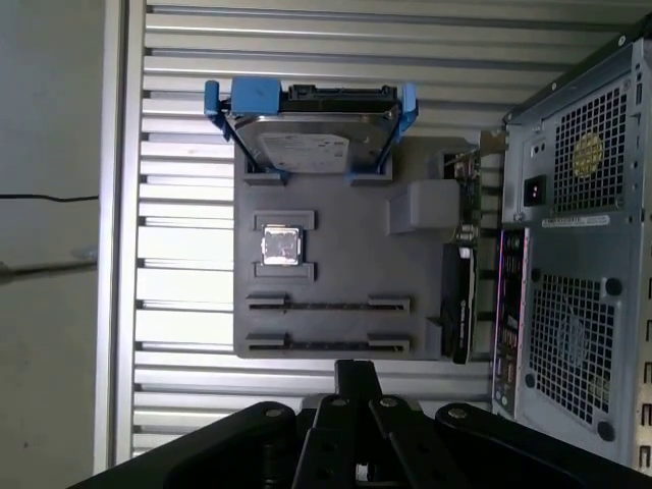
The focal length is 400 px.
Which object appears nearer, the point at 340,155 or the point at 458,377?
the point at 340,155

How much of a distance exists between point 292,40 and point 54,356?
124.3 cm

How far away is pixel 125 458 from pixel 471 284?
1.168 feet

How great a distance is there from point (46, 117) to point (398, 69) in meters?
1.266

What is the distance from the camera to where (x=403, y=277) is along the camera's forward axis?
0.371 metres

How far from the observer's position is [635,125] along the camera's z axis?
216mm

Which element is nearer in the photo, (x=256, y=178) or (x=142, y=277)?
(x=256, y=178)

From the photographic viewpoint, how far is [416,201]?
0.771 feet

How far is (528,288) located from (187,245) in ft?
0.978

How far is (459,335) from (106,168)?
346 mm

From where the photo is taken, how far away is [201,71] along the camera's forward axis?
0.376m

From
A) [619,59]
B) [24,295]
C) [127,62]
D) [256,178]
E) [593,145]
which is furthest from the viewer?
[24,295]

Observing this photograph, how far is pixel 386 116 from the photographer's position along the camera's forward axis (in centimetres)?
22.8

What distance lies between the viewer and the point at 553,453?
87 millimetres

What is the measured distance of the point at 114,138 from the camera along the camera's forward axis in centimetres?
37.4

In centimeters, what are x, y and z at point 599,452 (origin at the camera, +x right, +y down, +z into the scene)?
(15.8, 11.8, 23.0)

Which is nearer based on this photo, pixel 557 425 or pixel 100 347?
pixel 557 425

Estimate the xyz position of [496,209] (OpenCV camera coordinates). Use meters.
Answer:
(0.161, -0.037, 0.379)

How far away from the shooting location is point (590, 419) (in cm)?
24.0

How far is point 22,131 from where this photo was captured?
3.979 feet

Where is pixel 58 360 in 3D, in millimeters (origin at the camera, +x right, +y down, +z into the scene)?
(-802, 333, 1192)

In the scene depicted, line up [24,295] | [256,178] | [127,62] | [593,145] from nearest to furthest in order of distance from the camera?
[593,145] < [256,178] < [127,62] < [24,295]

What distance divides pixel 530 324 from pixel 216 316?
27.1 centimetres
